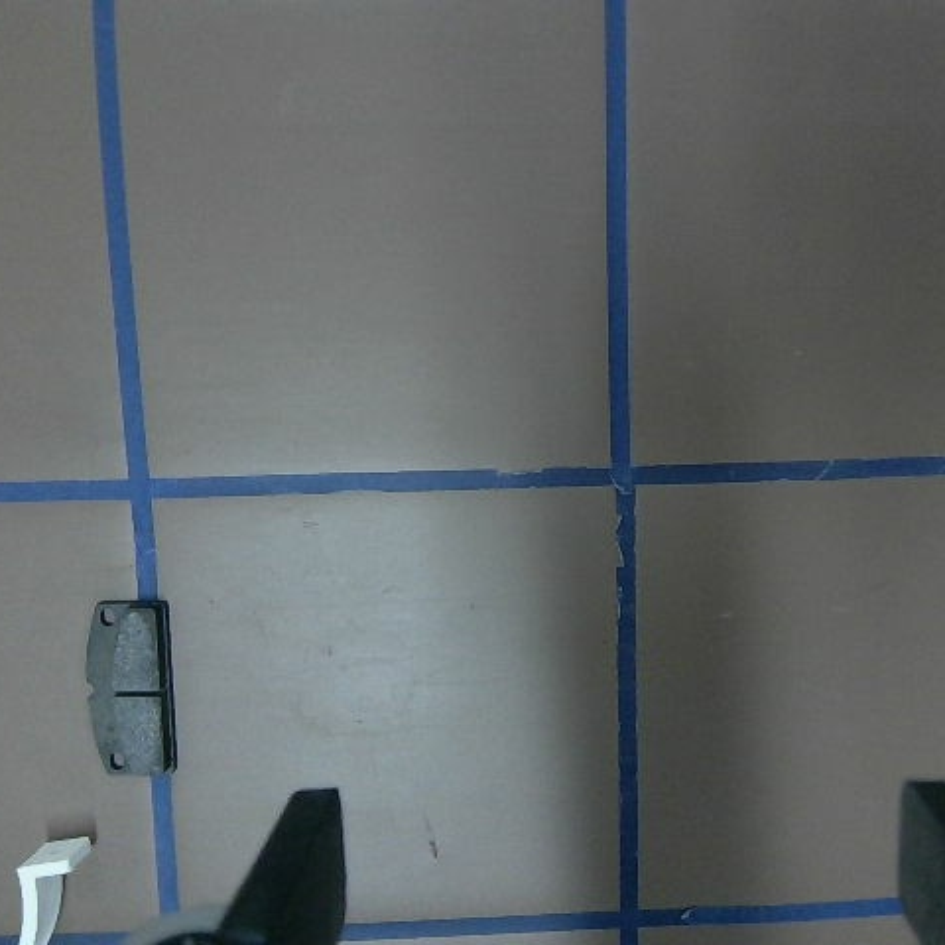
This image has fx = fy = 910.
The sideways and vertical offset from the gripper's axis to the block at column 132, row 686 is 0.220 meters to the left and 0.080 meters down.
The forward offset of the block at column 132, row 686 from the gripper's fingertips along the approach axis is 0.286 meters.
